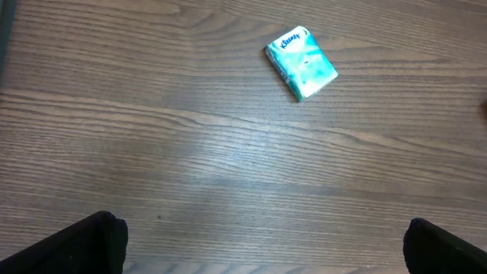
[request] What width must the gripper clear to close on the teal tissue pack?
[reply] 53 mm
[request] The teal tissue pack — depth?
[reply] 337 mm
